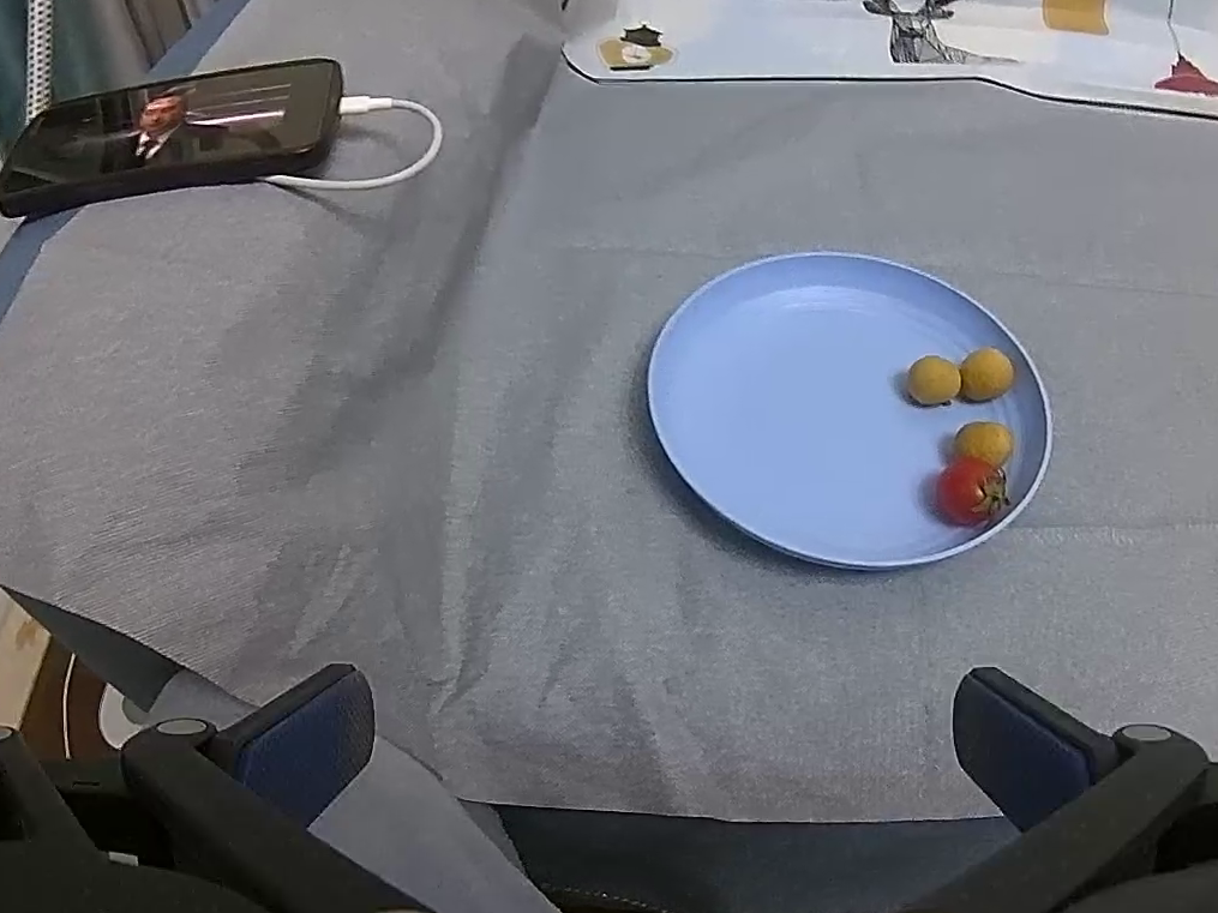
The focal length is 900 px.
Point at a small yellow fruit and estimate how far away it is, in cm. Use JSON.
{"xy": [931, 379], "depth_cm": 42.5}
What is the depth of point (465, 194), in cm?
44.0
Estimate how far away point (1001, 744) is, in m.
0.124
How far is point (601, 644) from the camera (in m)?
0.365
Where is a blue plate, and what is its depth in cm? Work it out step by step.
Location: (778, 407)
Edge pixels: (654, 346), (1041, 475)
Apparent size = √((1041 − 654)² + (475 − 346)²) = 408 px
Physical size ≈ 19.5 cm
Distance = focal length × physical size / apparent size = 900 × 19.5 / 408 = 43.0 cm
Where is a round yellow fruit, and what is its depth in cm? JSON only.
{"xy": [984, 439], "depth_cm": 39.7}
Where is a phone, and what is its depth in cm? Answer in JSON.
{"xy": [238, 125], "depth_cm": 32.4}
